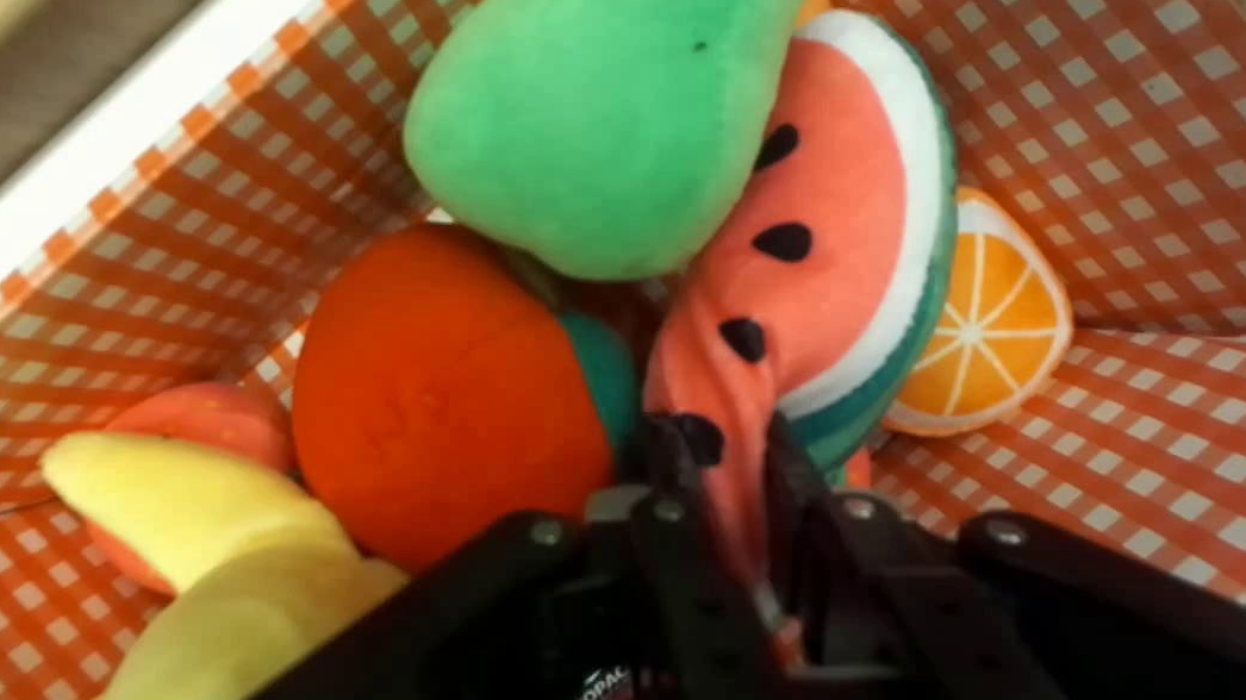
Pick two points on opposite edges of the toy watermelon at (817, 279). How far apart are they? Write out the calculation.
Real span ≈ 9.0 cm
Opposite edges: (716, 495), (919, 66)
Apparent span = √((919 − 716)² + (495 − 66)²) = 475 px
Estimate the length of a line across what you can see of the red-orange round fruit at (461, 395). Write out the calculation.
Real span ≈ 6.3 cm
Opposite edges: (359, 546), (533, 291)
Apparent span = √((533 − 359)² + (546 − 291)²) = 309 px
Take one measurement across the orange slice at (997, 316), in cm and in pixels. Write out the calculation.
Real span ≈ 4.9 cm
Opposite edges: (960, 433), (1025, 233)
Apparent span = √((1025 − 960)² + (433 − 233)²) = 210 px
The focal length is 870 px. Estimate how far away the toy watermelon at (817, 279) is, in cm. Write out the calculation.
Depth = focal length × real span / apparent span = 870 × 9.0 / 475 = 16.5 cm
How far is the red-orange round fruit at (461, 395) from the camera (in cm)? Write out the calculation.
Depth = focal length × real span / apparent span = 870 × 6.3 / 309 = 17.7 cm
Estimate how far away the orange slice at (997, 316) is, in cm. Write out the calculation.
Depth = focal length × real span / apparent span = 870 × 4.9 / 210 = 20.3 cm
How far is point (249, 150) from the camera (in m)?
0.157
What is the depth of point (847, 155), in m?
0.159
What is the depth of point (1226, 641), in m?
0.098
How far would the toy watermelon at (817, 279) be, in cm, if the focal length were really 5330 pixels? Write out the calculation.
Depth = focal length × real span / apparent span = 5330 × 9.0 / 475 = 101.0 cm
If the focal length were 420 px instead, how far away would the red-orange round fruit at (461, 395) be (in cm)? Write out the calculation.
Depth = focal length × real span / apparent span = 420 × 6.3 / 309 = 8.6 cm
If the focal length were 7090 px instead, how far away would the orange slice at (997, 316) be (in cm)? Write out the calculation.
Depth = focal length × real span / apparent span = 7090 × 4.9 / 210 = 165.4 cm
